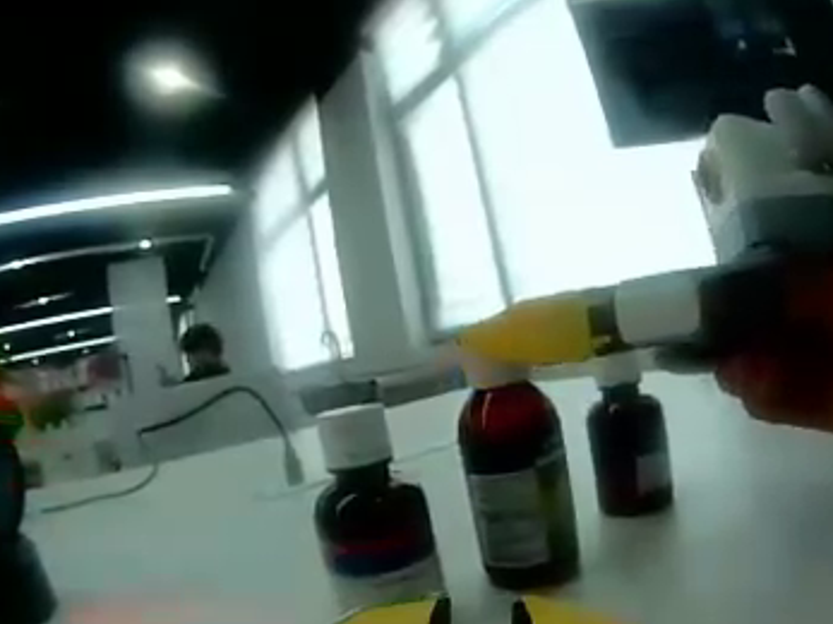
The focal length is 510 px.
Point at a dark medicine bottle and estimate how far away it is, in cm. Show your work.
Pixel: (510, 426)
Endpoints: (467, 481), (564, 465)
Size in the image = sqrt((564 - 467)**2 + (481 - 465)**2) = 98 px
True size ~ 4.5 cm
Depth = focal length * true size / size in the image = 510 * 4.5 / 98 = 23.4 cm
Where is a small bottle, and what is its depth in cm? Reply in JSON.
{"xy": [627, 430], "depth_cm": 27.7}
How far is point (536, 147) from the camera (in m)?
1.784
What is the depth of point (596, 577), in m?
0.220
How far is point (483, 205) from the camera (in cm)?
207.9
